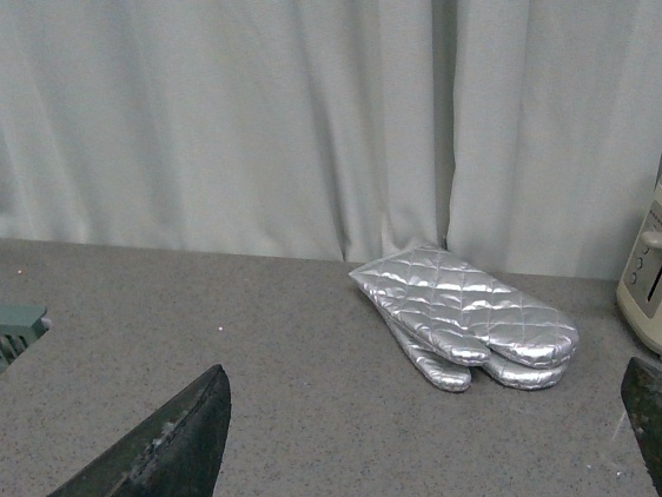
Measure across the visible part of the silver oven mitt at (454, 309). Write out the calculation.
Real span ≈ 26.9 cm
Edge pixels: (367, 263), (558, 365)
Apparent span = √((558 − 367)² + (365 − 263)²) = 217 px
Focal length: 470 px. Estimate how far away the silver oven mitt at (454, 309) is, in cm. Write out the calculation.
Depth = focal length × real span / apparent span = 470 × 26.9 / 217 = 58.3 cm
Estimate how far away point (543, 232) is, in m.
0.66
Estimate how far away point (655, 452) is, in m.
0.09
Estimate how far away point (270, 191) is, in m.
0.66
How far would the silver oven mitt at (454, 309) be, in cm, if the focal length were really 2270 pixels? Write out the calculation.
Depth = focal length × real span / apparent span = 2270 × 26.9 / 217 = 281.4 cm
